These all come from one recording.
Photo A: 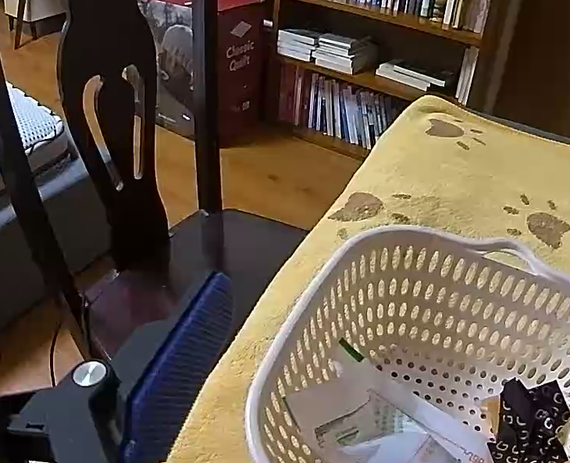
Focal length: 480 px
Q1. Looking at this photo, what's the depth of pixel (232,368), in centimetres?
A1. about 24.9 centimeters

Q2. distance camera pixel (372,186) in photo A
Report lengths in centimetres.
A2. about 38.1 centimeters

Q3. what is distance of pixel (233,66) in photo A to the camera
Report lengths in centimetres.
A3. about 171.9 centimeters

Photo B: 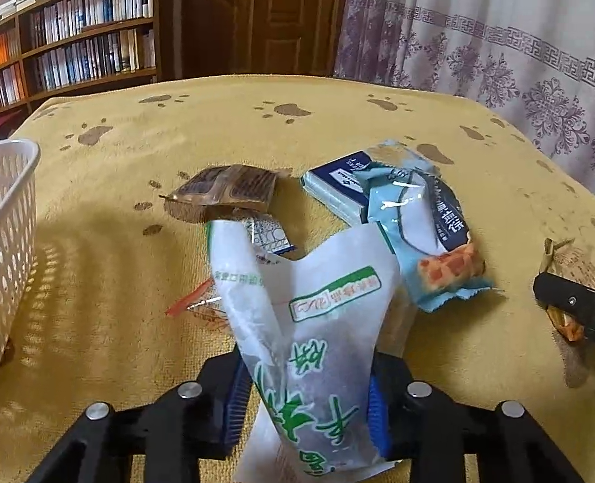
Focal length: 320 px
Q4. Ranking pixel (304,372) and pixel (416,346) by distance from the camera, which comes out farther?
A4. pixel (416,346)

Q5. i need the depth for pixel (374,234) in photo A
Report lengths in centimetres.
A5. about 23.7 centimeters

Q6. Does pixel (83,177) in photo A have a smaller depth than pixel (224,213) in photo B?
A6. no

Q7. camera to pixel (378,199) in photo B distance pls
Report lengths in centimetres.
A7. about 17.2 centimeters

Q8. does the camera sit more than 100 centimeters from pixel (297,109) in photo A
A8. yes

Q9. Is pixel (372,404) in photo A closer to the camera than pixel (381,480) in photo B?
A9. no

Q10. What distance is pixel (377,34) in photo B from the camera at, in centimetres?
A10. about 106.8 centimeters

